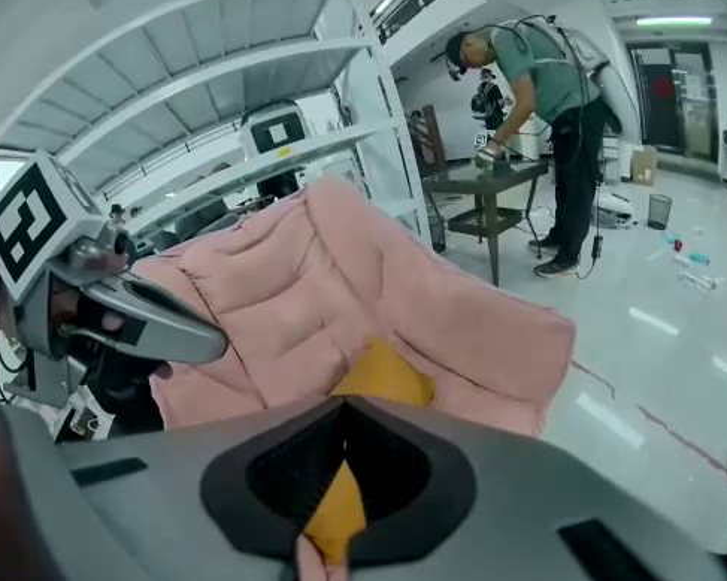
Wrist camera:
Nearer to camera: the table @ x=481, y=193, or the cushion @ x=385, y=375? Format: JSON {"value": "cushion"}
The surface at x=470, y=178 — depth in meters? Format: JSON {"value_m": 1.081}
Which is the more faraway one, the surface at x=412, y=171 or the surface at x=276, y=317? Format: JSON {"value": "surface at x=412, y=171"}
For my depth test, please say which of the surface at x=548, y=256 and the surface at x=172, y=350 is the farther object. Format: JSON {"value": "surface at x=548, y=256"}
Is the surface at x=248, y=144 at less than 0.4 m from the camera? Format: JSON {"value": false}
What's the camera's distance to the surface at x=230, y=281 in meters? Format: JSON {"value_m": 0.510}
